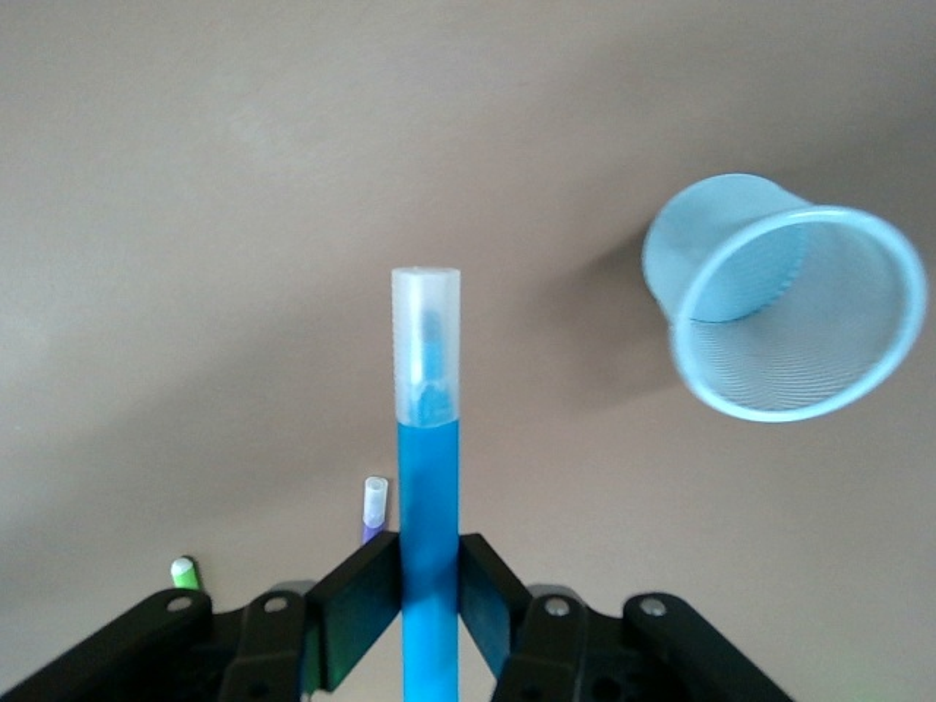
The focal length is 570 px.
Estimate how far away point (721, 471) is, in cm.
36.6
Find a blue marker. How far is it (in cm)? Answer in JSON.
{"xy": [427, 499], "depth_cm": 13.5}
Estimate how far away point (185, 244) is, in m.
0.336
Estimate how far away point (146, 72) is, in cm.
29.4
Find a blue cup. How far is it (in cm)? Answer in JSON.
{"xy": [790, 300], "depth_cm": 29.4}
